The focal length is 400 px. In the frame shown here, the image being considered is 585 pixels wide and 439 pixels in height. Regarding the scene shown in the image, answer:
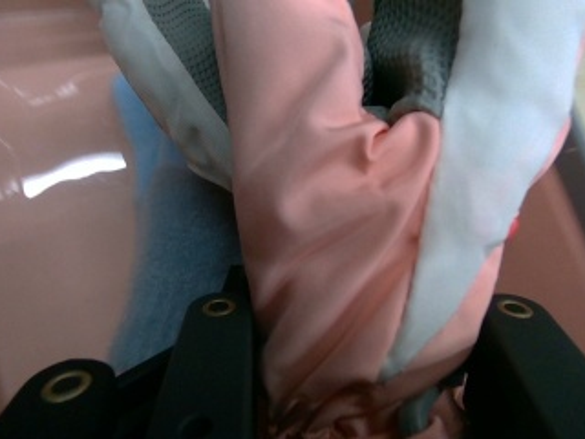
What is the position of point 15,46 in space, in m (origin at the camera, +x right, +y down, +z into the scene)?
(-0.106, -0.066, 0.155)

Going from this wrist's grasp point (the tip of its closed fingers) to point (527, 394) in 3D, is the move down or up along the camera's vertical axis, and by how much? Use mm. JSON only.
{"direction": "down", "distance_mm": 17}

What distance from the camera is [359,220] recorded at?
6.4 cm

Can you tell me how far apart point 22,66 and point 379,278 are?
6.47 inches

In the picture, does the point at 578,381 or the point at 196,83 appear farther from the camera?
the point at 196,83

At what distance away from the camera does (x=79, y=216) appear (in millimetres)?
152

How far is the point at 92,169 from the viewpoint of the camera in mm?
156

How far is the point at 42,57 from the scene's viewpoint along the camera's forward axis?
0.16 metres

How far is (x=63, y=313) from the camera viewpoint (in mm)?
143

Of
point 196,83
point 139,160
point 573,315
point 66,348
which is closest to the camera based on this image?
point 196,83

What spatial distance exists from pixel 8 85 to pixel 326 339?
0.16 metres

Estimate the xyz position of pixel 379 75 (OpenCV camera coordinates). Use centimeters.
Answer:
(1.7, -2.7, 7.5)

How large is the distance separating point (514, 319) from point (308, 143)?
4.9 centimetres

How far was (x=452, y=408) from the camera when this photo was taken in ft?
0.24

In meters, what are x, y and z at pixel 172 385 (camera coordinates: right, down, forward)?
(-0.017, 0.024, 0.057)

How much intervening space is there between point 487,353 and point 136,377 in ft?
0.20

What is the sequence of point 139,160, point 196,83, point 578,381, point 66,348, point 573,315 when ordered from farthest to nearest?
point 573,315, point 139,160, point 66,348, point 196,83, point 578,381

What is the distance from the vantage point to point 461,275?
2.53 inches

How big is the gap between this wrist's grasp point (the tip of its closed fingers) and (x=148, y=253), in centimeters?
8.2

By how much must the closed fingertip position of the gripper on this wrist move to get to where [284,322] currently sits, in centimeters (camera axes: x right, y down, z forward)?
(-1.5, 1.1, -4.4)

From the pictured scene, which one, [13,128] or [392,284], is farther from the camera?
[13,128]

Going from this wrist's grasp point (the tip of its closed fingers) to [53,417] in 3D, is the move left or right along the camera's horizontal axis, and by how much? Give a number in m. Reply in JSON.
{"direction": "left", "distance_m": 0.046}

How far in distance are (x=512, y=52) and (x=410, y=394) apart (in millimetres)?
59

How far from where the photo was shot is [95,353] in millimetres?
143

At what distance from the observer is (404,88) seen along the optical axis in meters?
0.07

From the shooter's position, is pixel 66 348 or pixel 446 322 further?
pixel 66 348
